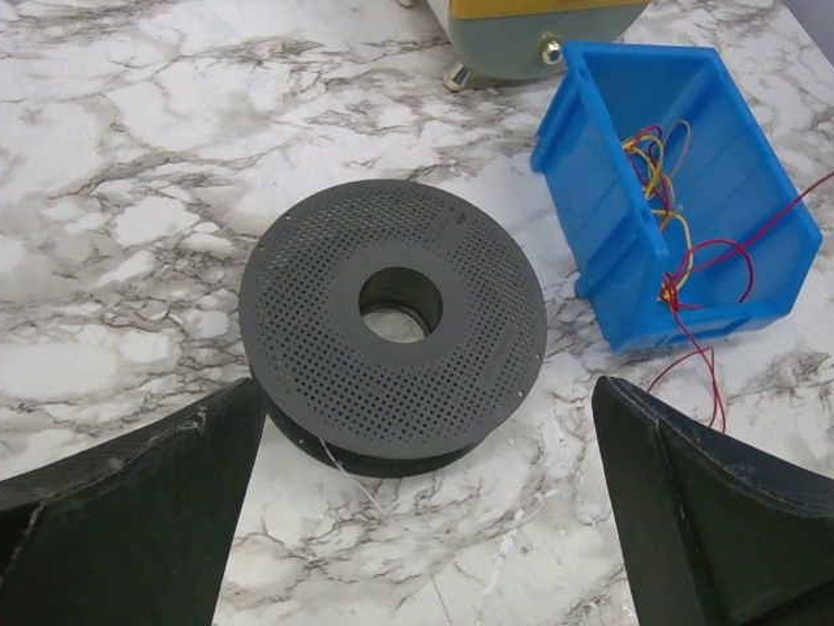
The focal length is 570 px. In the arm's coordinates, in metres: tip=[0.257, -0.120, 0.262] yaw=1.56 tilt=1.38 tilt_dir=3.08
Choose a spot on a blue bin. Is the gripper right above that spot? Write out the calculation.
Blue bin: at (631, 85)
Where the gripper would land: (354, 531)
Error right in the image ≈ 0.206 m
Error up in the image ≈ 0.363 m
Image right, in the arm's axes = (cos(yaw), sin(yaw)) = (cos(1.56), sin(1.56)) = (0.011, 1.000)
Image up, in the arm's axes = (-sin(yaw), cos(yaw)) = (-1.000, 0.011)
Move = error right · image right + error up · image up = 0.206 · (0.011, 1.000) + 0.363 · (-1.000, 0.011) = (-0.361, 0.210) m
Goal = tip + move = (0.257, -0.120) + (-0.361, 0.210) = (-0.104, 0.090) m
Distance to move = √((-0.361)² + 0.210²) = 0.418 m
Lined up (within 0.02 m)? 0.418 ≥ 0.02, so no
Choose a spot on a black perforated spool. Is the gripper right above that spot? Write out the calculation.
Black perforated spool: at (382, 244)
Where the gripper would land: (354, 531)
Error right in the image ≈ 0.000 m
Error up in the image ≈ 0.174 m
Image right, in the arm's axes = (cos(yaw), sin(yaw)) = (cos(1.56), sin(1.56)) = (0.011, 1.000)
Image up, in the arm's axes = (-sin(yaw), cos(yaw)) = (-1.000, 0.011)
Move = error right · image right + error up · image up = 0.000 · (0.011, 1.000) + 0.174 · (-1.000, 0.011) = (-0.174, 0.002) m
Goal = tip + move = (0.257, -0.120) + (-0.174, 0.002) = (0.083, -0.118) m
Distance to move = √((-0.174)² + 0.002²) = 0.174 m
Lined up (within 0.02 m)? 0.174 ≥ 0.02, so no
